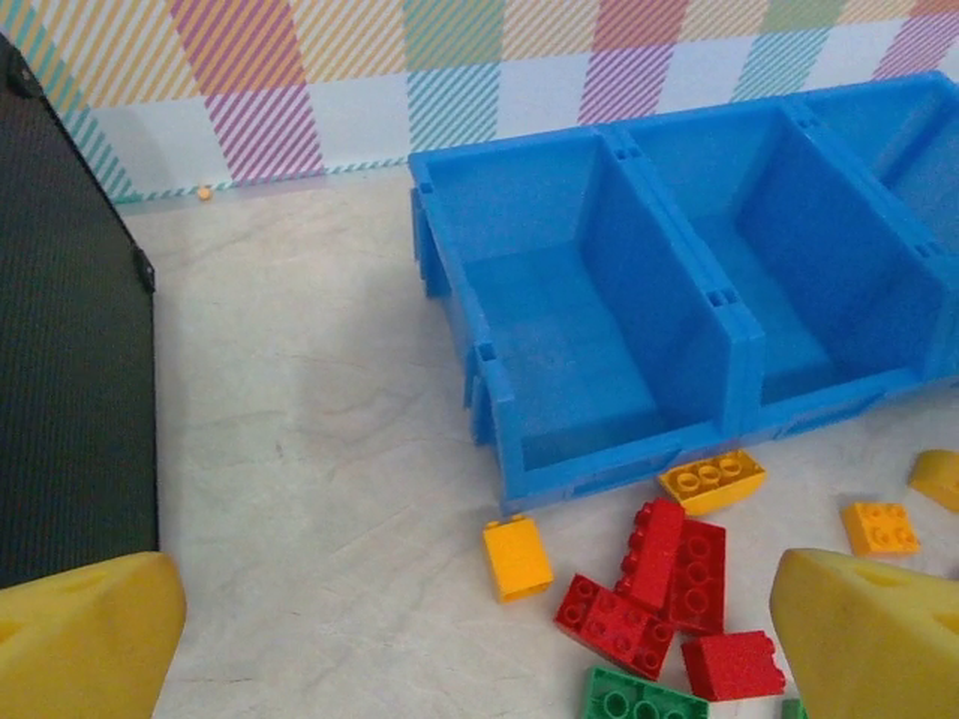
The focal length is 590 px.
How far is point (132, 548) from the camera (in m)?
0.318
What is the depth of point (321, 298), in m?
0.479
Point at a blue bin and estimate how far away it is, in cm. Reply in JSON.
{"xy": [600, 466], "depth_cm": 34.9}
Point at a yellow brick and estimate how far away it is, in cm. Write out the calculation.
Pixel: (517, 559)
Endpoints: (507, 522), (528, 595)
Apparent size = sqrt((528 - 507)**2 + (595 - 522)**2) = 76 px
True size ~ 4.3 cm
Depth = focal length * true size / apparent size = 590 * 4.3 / 76 = 33.4 cm
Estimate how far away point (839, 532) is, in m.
0.389
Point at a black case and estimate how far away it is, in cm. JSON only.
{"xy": [68, 331], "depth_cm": 29.5}
